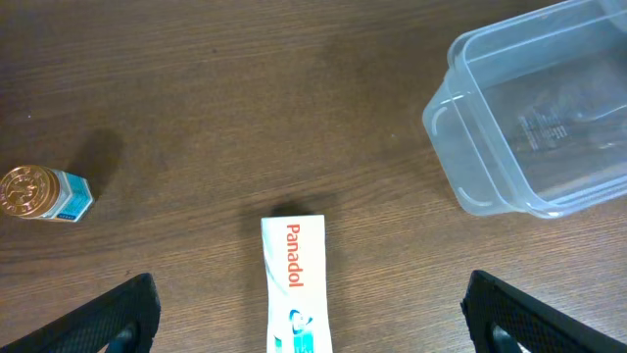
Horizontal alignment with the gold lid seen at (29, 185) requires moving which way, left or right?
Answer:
left
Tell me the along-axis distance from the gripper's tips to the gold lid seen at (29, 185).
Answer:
about 13.3 centimetres
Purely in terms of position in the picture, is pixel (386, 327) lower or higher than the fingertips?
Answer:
lower
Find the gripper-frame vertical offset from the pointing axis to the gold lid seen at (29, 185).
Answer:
down: 3.5 centimetres
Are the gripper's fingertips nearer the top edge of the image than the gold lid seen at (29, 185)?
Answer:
no
